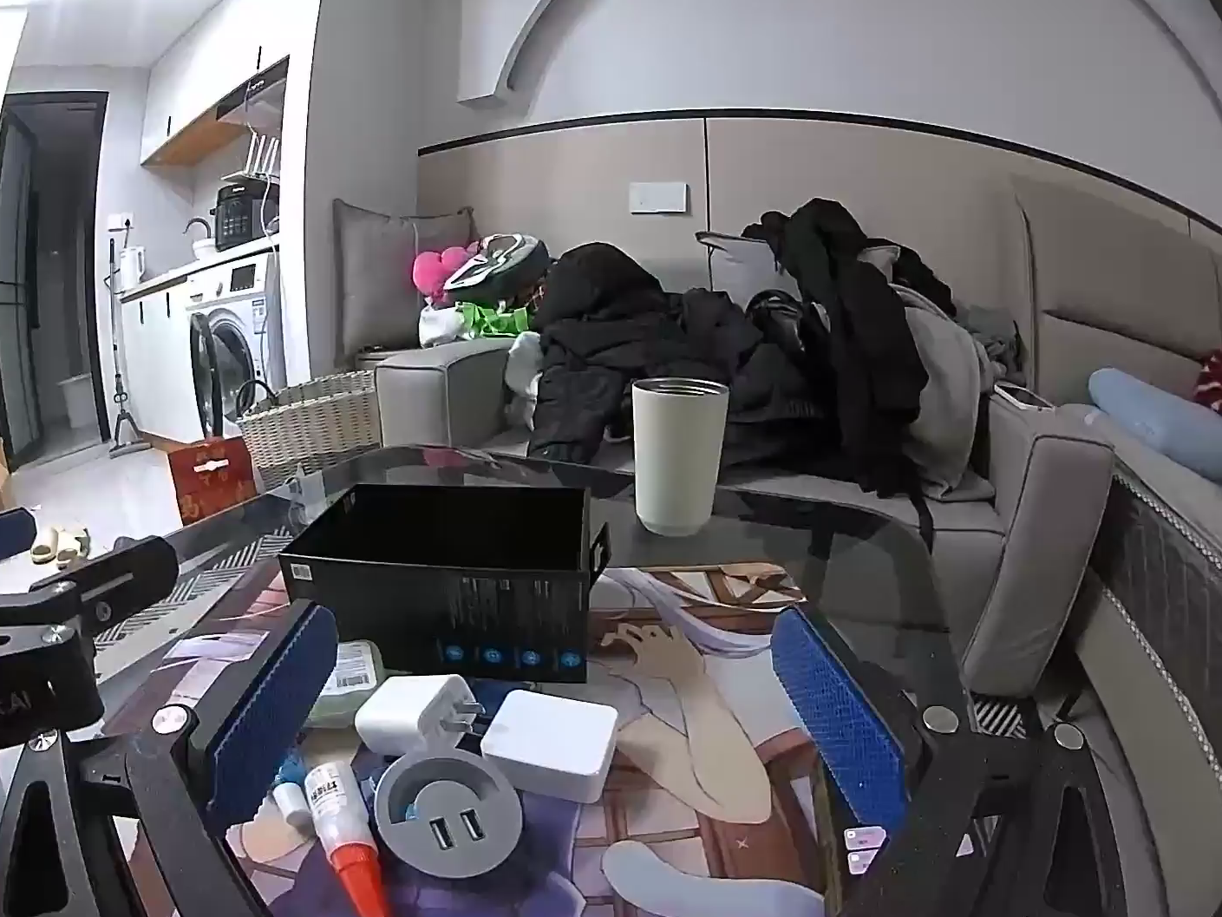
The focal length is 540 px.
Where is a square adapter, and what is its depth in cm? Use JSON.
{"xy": [552, 739], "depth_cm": 21.6}
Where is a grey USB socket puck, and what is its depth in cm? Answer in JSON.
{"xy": [448, 813], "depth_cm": 16.9}
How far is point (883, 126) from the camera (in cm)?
106.6
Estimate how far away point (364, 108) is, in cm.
141.9
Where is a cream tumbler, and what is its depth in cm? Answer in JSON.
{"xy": [678, 457], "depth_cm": 44.3}
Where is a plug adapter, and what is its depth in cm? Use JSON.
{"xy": [414, 717], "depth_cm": 20.8}
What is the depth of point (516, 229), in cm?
163.1
